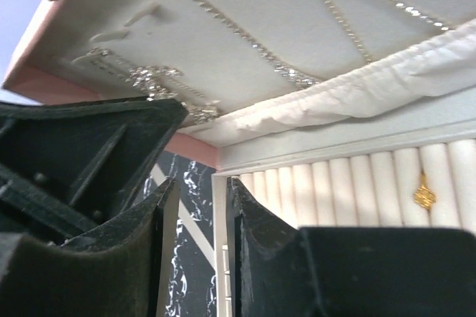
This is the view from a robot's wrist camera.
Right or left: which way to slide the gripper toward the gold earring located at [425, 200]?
right
